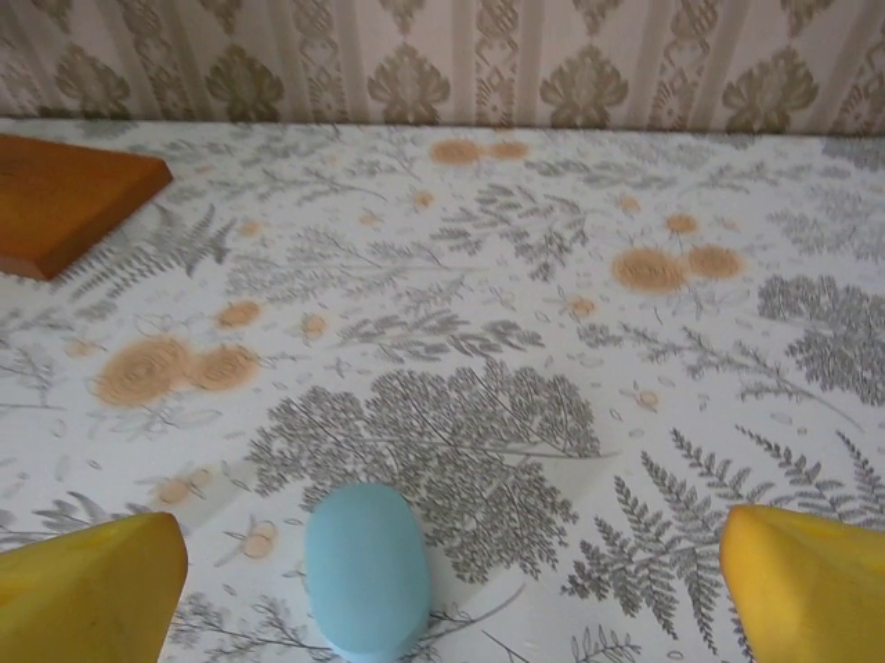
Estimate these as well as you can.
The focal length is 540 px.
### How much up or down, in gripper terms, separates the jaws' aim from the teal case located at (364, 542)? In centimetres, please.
From the hand camera's perspective, the teal case is offset from the gripper centerline by 7.4 cm down.

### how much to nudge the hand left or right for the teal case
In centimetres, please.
I need to move sideways to line up with the teal case, and the move is 2.9 cm to the left.

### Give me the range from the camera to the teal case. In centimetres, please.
The estimated depth of the teal case from the camera is 18.8 cm.

